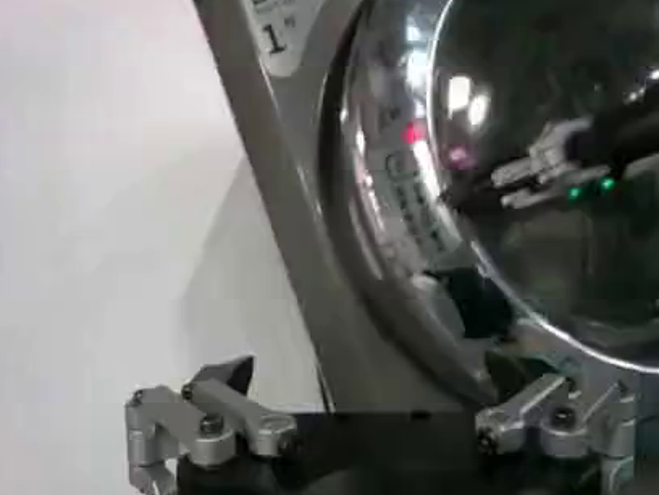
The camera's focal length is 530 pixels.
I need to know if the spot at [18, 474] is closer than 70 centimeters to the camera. no
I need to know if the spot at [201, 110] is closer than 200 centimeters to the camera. yes
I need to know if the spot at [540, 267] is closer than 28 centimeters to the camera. no
